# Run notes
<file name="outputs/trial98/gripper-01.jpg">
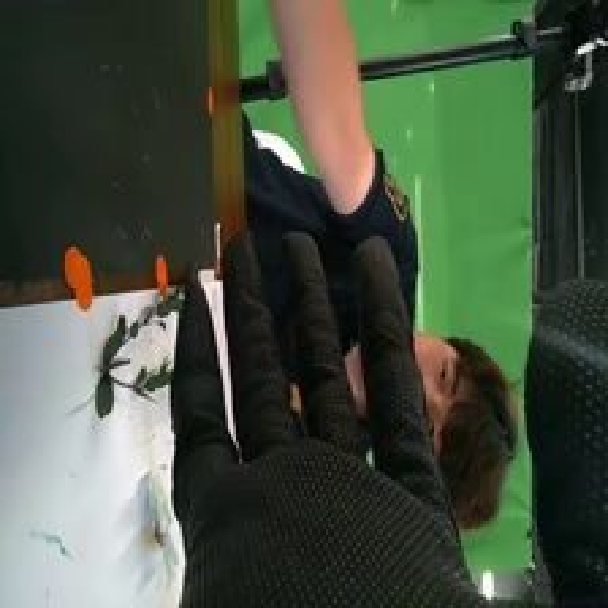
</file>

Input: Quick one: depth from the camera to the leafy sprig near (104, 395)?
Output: approximately 19 cm
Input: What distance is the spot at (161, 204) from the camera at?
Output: approximately 26 cm
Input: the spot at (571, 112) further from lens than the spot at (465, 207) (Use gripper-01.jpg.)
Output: yes
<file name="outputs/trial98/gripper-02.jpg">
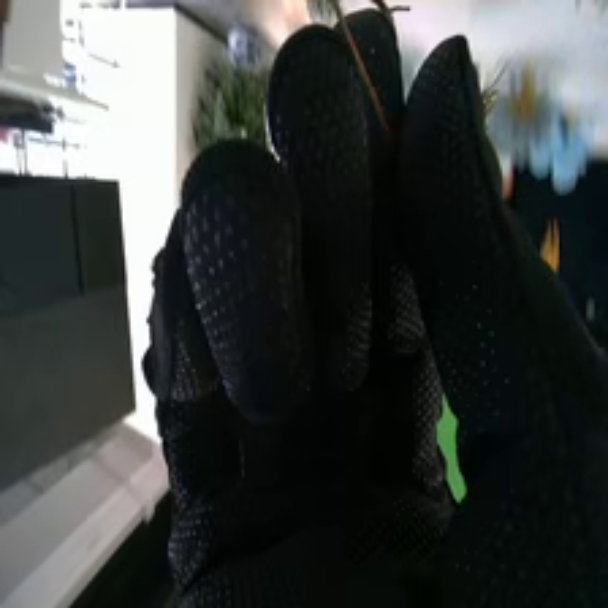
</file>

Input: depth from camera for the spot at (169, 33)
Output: approximately 238 cm
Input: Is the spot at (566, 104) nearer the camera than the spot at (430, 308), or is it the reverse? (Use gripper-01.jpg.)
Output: the spot at (430, 308)
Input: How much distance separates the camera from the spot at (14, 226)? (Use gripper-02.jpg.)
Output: approximately 59 cm
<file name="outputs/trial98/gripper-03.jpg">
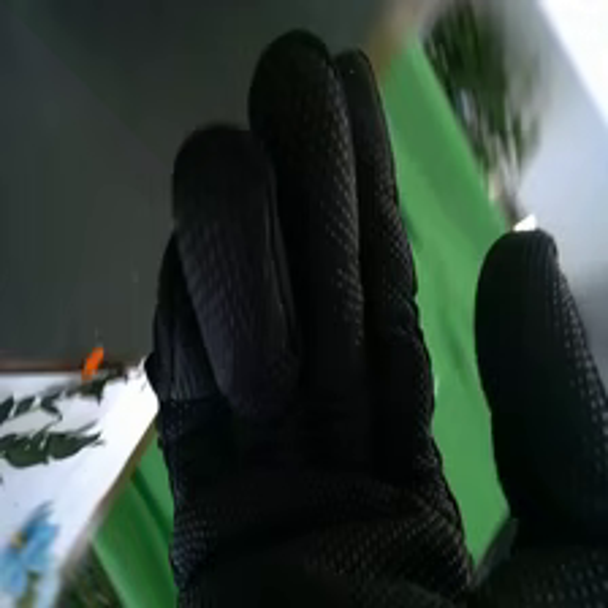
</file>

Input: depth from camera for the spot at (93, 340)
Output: approximately 23 cm
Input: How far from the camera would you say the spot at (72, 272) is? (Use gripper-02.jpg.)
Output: approximately 66 cm
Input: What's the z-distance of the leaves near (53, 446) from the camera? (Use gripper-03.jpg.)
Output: approximately 26 cm
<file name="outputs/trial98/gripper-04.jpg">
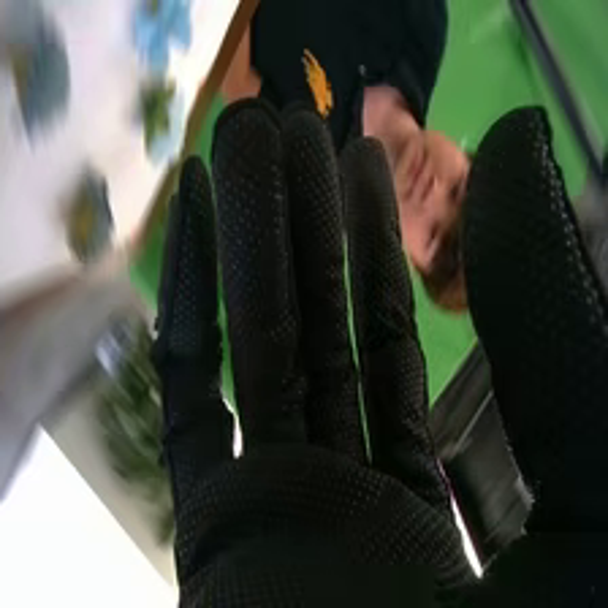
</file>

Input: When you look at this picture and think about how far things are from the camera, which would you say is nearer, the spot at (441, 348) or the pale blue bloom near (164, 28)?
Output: the pale blue bloom near (164, 28)
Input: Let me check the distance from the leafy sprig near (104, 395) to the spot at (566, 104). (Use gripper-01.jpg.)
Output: approximately 312 cm
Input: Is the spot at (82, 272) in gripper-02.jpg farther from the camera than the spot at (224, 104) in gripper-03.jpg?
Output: yes
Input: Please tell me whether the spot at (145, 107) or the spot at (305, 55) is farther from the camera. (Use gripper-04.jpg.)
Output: the spot at (305, 55)
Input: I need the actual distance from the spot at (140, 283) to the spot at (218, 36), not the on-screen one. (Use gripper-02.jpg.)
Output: approximately 141 cm
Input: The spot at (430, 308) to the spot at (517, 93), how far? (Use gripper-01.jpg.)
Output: approximately 64 cm
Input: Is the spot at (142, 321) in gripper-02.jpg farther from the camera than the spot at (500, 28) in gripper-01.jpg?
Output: yes
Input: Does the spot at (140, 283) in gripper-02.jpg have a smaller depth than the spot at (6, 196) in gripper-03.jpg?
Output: no
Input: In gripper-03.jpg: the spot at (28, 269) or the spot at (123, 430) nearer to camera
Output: the spot at (28, 269)
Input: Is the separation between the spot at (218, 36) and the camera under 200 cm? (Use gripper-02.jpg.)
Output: no
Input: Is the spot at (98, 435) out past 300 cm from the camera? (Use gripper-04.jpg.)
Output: no
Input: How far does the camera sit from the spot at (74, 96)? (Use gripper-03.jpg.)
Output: approximately 13 cm
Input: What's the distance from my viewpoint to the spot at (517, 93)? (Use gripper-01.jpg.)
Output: approximately 131 cm
